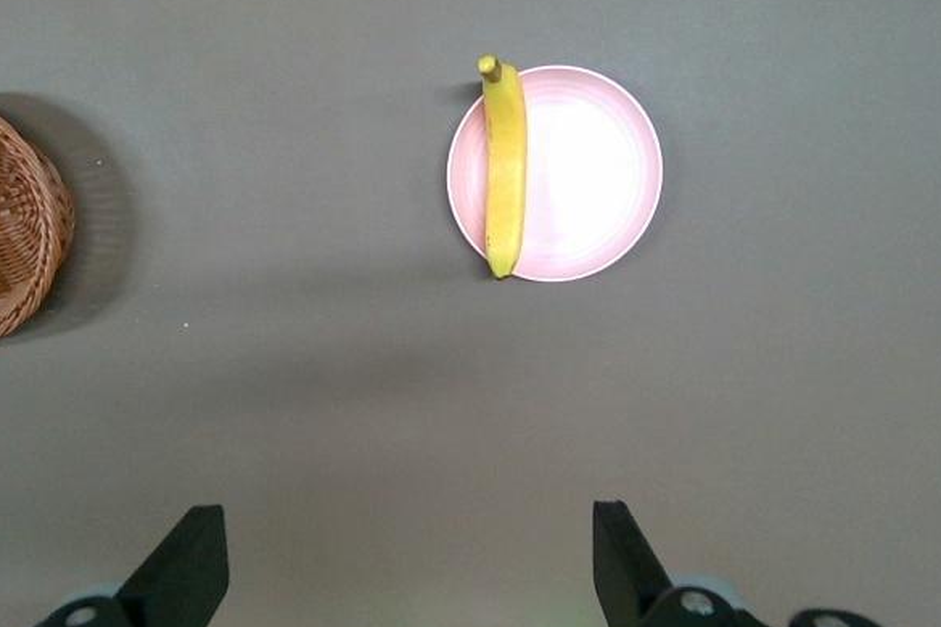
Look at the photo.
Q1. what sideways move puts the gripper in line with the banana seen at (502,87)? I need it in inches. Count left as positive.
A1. -2.3

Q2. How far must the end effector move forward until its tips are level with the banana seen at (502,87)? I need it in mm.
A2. 383

